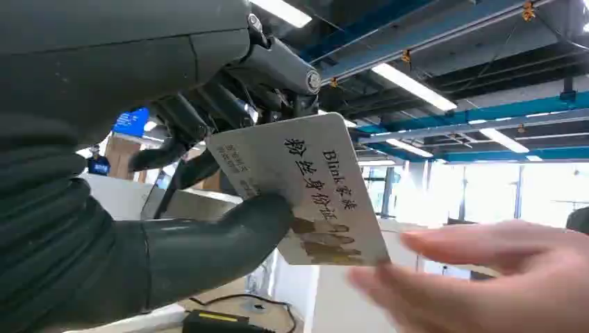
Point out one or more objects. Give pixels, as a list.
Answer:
- white printed card (305, 191)

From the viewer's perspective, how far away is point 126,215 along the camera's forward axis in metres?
1.410

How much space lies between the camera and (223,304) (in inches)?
26.61

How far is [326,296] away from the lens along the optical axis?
0.359 meters
